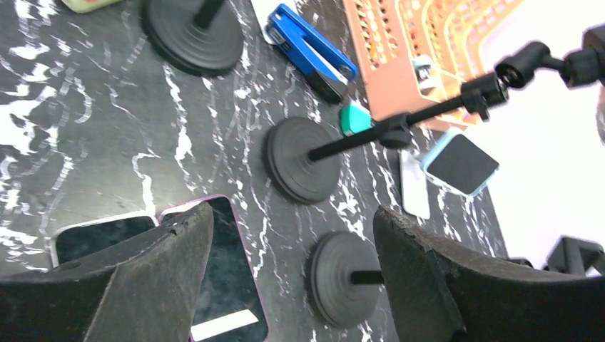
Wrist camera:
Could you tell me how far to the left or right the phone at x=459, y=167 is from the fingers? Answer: 244 millimeters to the right
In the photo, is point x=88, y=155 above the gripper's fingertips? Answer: Yes
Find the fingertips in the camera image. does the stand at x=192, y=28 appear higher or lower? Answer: Higher
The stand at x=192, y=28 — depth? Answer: Roughly 323 millimeters
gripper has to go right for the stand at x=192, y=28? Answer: No
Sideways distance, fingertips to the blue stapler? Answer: 46 millimeters to the right
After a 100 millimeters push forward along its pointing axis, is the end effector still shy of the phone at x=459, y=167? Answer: Yes
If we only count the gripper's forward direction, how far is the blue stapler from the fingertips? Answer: Roughly 302 millimeters
